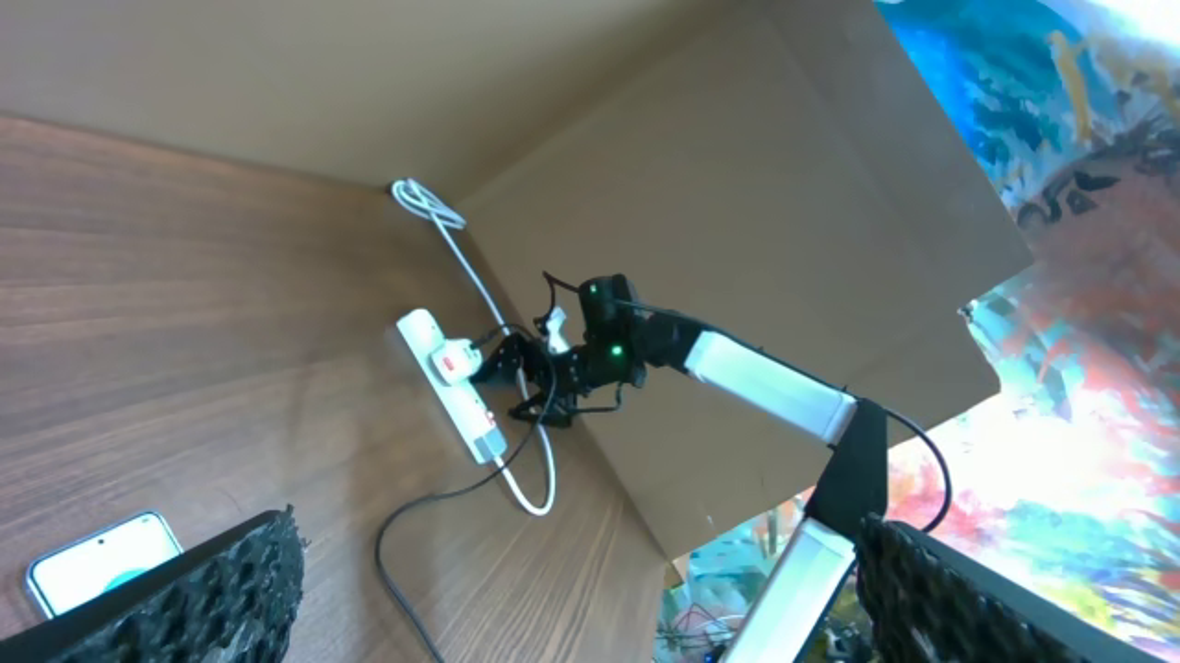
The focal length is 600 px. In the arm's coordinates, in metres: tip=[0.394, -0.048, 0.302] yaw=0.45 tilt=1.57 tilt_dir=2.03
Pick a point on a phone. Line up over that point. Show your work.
Phone: at (83, 569)
Going straight down, the gripper lands: below the picture
Error right in the picture: about -0.014 m
Error up in the picture: about 0.150 m
Picture right, in the arm's axes = (cos(yaw), sin(yaw)) = (cos(0.45), sin(0.45)) = (0.900, 0.435)
Picture up, in the arm's axes = (-sin(yaw), cos(yaw)) = (-0.435, 0.900)
Move = error right * picture right + error up * picture up = -0.014 * (0.900, 0.435) + 0.150 * (-0.435, 0.900) = (-0.078, 0.129) m
Target = tip + move = (0.394, -0.048) + (-0.078, 0.129) = (0.316, 0.081) m
Length of the move = sqrt((-0.078)^2 + 0.129^2) = 0.151 m
Already lined up (within 0.02 m)? 0.151 >= 0.02, so no
